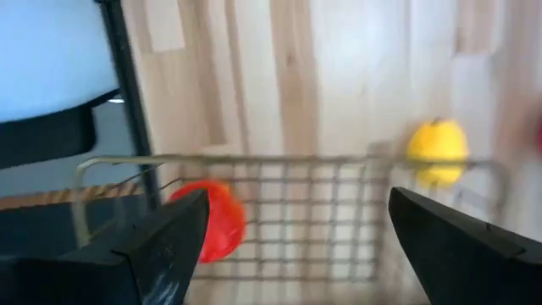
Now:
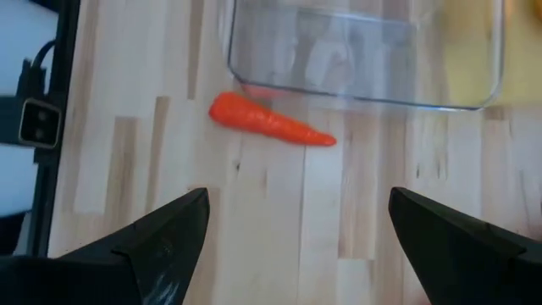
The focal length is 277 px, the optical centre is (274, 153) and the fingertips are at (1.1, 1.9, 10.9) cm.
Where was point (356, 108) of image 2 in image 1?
out of view
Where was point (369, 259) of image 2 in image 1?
[491, 53]
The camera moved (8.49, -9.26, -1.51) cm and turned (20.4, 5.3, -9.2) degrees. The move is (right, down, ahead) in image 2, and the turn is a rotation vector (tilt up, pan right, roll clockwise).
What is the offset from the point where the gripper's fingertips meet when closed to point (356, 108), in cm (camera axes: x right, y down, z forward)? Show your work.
Match in image 1: out of view, so can't triangulate
Estimated depth ≈ 33.3 cm
Right of the camera = (x - centre x) * depth / focal length = (356 - 274) * 33.3 / 277 = 9.9 cm
Down from the camera = (y - centre y) * depth / focal length = (108 - 153) * 33.3 / 277 = -5.4 cm
Offset = (right, down, depth) - fingertips = (9.9, -5.4, 33.3) - (1.1, 1.9, 10.9) = (8.8, -7.3, 22.4) cm
Between the fingers? no
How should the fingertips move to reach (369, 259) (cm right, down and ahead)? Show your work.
Match in image 1: (491, 53)
Lens distortion: small
Corrected for the turn = (491, 53) rotated by (-20.4, -5.3, 9.2) degrees = (449, 188)
Shift in x = 449 - 369 = 80 px
Pixels from centre = 449 - 274 = 175 px
Depth = (focal length * move right - pixels from centre * move ahead) / shift = (277 * 8.49 - 175 * (-1.51)) / 80 = (2351.73 - (-264.25)) / 80 = 2615.98 / 80 = 32.7 cm
Right of the camera ≈ 11.3 cm
Down from the camera ≈ 12.6 cm
Offset = (right, down, depth) - fingertips = (11.3, 12.6, 32.7) - (1.1, 1.9, 10.9) = (10.2, 10.7, 21.8) cm
Between the fingers? no
